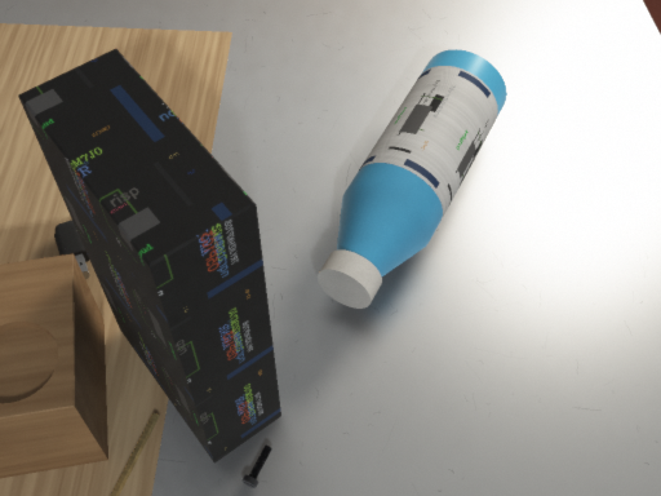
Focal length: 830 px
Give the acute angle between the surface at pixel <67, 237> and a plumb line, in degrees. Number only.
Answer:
89
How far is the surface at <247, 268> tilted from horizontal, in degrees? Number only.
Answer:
90
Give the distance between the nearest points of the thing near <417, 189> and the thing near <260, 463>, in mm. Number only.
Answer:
82
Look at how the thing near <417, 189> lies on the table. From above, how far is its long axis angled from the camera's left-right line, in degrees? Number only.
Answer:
63
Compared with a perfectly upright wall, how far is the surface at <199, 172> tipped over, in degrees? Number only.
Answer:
90
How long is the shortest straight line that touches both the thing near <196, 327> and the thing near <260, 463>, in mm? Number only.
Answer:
8
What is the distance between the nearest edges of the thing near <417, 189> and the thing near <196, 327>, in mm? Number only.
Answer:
52
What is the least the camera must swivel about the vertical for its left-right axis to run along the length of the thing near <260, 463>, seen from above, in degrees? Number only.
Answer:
65
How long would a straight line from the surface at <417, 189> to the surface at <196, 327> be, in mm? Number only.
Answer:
168
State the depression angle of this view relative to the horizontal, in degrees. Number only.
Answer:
56
